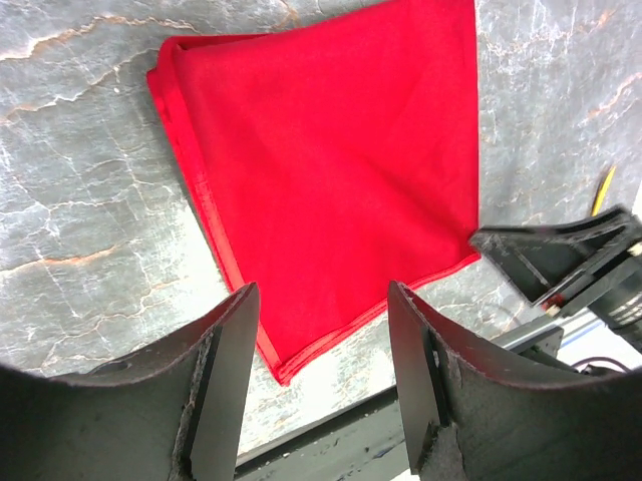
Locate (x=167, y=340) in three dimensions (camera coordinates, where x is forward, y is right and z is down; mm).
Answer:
(91, -37, 23)

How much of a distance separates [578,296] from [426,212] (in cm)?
13.7

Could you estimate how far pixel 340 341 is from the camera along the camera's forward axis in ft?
1.04

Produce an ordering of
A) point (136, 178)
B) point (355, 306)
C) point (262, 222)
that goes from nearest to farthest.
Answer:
point (136, 178), point (262, 222), point (355, 306)

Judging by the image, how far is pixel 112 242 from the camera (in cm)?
20.8

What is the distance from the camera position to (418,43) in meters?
0.27

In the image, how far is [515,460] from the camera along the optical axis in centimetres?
5.6

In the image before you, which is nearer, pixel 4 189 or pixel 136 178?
pixel 4 189

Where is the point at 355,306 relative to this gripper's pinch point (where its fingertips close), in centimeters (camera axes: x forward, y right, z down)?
(16.9, 2.5, 3.3)

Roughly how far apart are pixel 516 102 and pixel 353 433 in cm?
35.4

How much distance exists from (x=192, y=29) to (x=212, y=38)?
0.01 meters

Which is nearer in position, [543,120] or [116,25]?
[116,25]

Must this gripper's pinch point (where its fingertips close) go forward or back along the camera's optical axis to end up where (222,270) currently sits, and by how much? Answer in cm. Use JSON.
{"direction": "forward", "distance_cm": 9.5}

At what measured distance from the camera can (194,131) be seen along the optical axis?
200 millimetres

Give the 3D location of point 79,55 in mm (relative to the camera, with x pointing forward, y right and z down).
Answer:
(175, -112, -84)

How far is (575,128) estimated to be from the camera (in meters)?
0.45

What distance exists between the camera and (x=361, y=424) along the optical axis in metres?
0.39

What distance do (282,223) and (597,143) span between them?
1.484ft

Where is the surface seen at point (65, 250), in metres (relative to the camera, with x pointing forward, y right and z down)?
(0.196, -0.132, 0.004)

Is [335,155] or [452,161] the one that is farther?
[452,161]

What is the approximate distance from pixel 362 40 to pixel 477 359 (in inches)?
8.90

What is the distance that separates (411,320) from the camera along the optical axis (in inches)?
4.17

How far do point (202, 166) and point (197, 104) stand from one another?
0.103 ft

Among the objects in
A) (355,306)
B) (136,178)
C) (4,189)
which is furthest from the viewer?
(355,306)

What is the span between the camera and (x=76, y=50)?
0.17 m

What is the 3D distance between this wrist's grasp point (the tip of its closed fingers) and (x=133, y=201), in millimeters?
123

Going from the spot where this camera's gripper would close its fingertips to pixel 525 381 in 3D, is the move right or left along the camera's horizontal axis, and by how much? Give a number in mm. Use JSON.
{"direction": "right", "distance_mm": 32}
